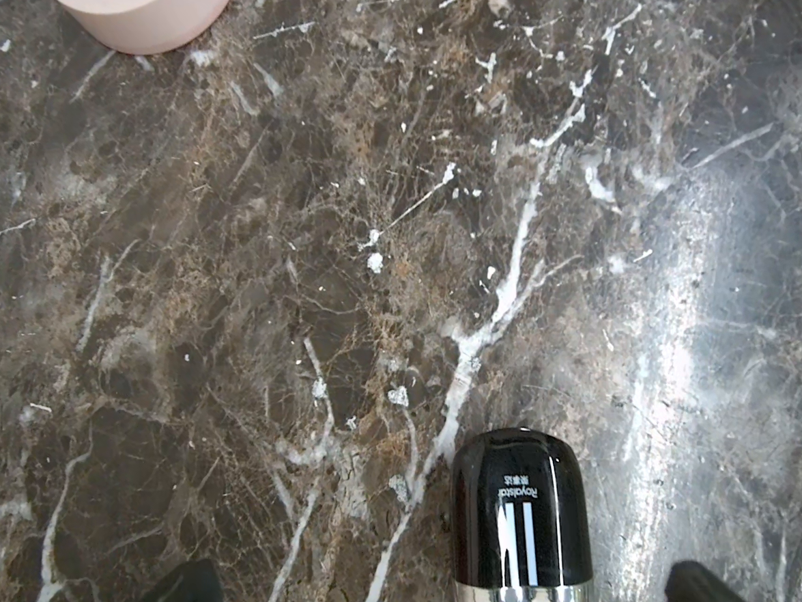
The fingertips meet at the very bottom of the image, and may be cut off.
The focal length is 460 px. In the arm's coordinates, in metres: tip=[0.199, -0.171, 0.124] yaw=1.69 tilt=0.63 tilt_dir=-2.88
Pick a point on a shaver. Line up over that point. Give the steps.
Shaver: at (525, 572)
Going straight down, the gripper lands at: (464, 490)
Gap right in the image ≈ 0.023 m
Gap up in the image ≈ -0.026 m
Image right, in the arm's axes = (cos(yaw), sin(yaw)) = (cos(1.69), sin(1.69)) = (-0.119, 0.993)
Image up, in the arm's axes = (-sin(yaw), cos(yaw)) = (-0.993, -0.119)
Move = gap right × image right + gap up × image up = 0.023 × (-0.119, 0.993) + (-0.026) × (-0.993, -0.119) = (0.023, 0.026) m
Goal = tip + move = (0.199, -0.171) + (0.023, 0.026) = (0.222, -0.145) m
Length of the move = √(0.023² + 0.026²) = 0.035 m
Lined up before moving (within 0.02 m)? 0.035 ≥ 0.02, so no
